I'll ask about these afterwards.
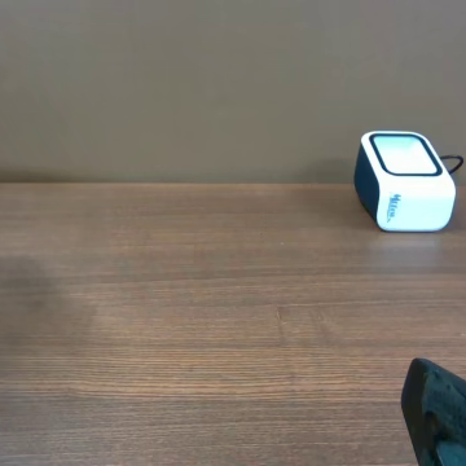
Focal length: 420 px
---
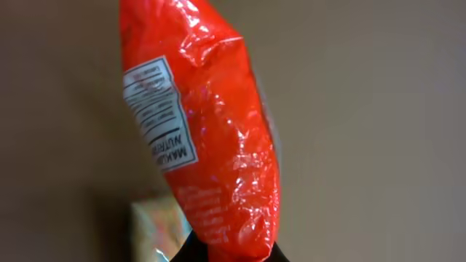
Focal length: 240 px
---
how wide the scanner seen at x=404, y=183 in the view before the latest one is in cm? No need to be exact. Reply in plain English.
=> Around 12 cm across.
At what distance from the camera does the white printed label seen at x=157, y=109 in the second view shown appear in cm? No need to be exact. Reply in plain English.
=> Maybe 6 cm.
